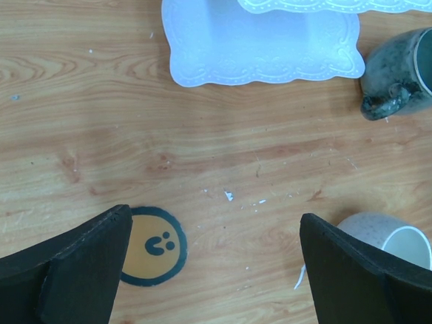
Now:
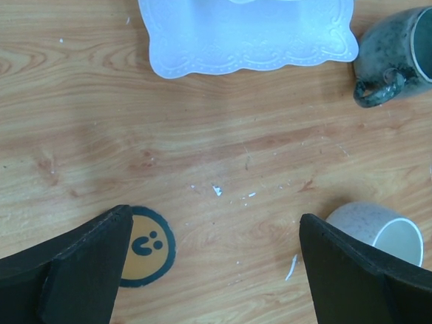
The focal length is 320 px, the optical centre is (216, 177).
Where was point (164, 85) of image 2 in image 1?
[182, 94]
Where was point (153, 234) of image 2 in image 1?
[166, 234]
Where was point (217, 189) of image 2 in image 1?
[228, 194]
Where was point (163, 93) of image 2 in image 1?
[181, 102]
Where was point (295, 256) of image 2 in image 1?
[304, 265]
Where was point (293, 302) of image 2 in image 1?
[301, 313]
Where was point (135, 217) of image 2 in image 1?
[149, 217]
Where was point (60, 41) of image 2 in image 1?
[89, 51]
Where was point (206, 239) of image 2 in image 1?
[217, 242]
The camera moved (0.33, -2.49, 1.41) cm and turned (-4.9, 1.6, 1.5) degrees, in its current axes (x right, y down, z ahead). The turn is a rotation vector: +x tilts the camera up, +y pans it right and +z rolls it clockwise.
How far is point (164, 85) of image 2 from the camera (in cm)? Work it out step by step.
Match in image 1: (182, 94)
Lens distortion: small
Without the rotation = (182, 94) rotated by (4.9, -1.6, -1.5) degrees = (169, 65)
Disparity in y = 65 - 85 = -20 px
Pixels from centre = 65 - 177 = -112 px
Depth = (focal length × move down - pixels from centre × move ahead) / disparity = (320 × (-2.49) - (-112) × 1.41) / (-20) = (-796.8 - (-157.92)) / (-20) = -638.88 / (-20) = 31.9 cm
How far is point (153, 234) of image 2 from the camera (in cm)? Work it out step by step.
Match in image 1: (166, 234)
Lens distortion: small
Without the rotation = (166, 234) rotated by (4.9, -1.6, -1.5) degrees = (159, 208)
Disparity in y = 208 - 234 = -26 px
Pixels from centre = 208 - 177 = 31 px
Depth = (focal length × move down - pixels from centre × move ahead) / disparity = (320 × (-2.49) - 31 × 1.41) / (-26) = (-796.8 - 43.71) / (-26) = -840.51 / (-26) = 32.3 cm
